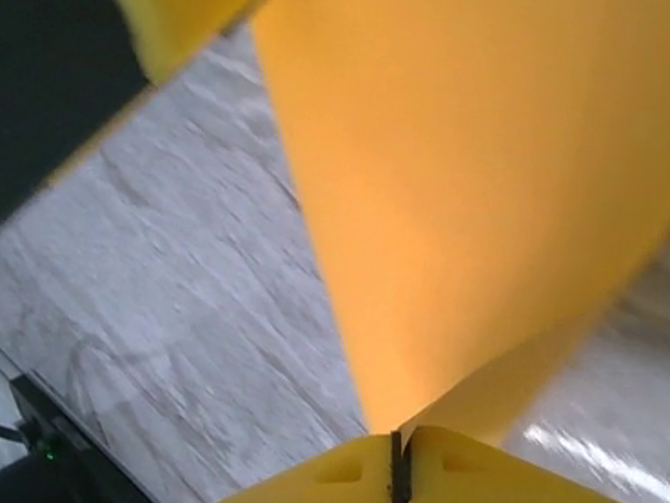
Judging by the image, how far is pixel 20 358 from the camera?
1.590 feet

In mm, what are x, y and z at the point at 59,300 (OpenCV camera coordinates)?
(-130, 23, 348)

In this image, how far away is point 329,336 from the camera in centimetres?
16.8

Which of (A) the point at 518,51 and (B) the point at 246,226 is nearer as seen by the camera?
(A) the point at 518,51

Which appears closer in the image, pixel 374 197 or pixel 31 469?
pixel 374 197

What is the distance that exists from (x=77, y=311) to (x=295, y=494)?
27.7 cm

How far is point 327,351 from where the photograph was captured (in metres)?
0.171

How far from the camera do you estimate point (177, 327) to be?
24.1 cm

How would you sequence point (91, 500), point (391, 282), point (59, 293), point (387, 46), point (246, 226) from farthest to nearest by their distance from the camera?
point (91, 500)
point (59, 293)
point (246, 226)
point (391, 282)
point (387, 46)

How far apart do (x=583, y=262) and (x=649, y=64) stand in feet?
0.102

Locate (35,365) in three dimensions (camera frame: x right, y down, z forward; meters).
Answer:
(-0.183, 0.069, 0.456)

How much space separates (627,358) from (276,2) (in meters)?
0.088

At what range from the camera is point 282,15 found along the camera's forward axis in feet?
0.431

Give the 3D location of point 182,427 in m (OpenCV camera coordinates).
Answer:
(-0.057, 0.066, 0.279)

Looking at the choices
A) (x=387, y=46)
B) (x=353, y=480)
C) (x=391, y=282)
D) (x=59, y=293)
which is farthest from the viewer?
(x=59, y=293)

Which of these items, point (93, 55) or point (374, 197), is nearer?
point (93, 55)

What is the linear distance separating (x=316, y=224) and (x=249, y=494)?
8.0 centimetres

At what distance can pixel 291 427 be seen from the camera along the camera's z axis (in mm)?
203

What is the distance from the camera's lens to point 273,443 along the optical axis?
0.711 ft

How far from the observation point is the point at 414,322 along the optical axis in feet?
0.444

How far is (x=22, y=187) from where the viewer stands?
101 mm

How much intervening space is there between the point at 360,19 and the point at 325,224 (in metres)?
0.046

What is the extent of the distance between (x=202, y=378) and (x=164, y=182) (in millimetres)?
72
